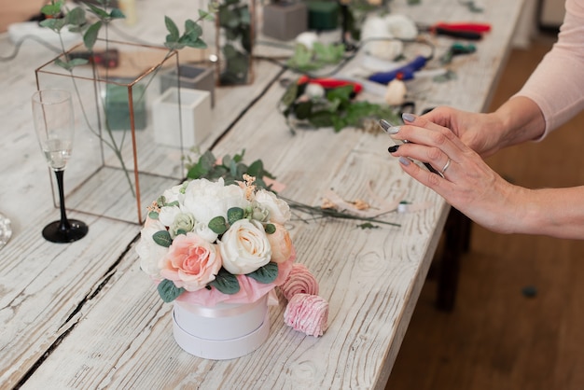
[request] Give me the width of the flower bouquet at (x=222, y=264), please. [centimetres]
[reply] 22.8cm.
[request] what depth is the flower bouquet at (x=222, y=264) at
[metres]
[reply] 1.430m.
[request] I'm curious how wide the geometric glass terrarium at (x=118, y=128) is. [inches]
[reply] 6.8in.
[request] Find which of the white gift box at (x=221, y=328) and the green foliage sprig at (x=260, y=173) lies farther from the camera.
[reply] The green foliage sprig.
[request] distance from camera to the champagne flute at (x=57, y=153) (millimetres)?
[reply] 1676mm.
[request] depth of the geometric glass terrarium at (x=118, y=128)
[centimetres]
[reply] 186.1cm.
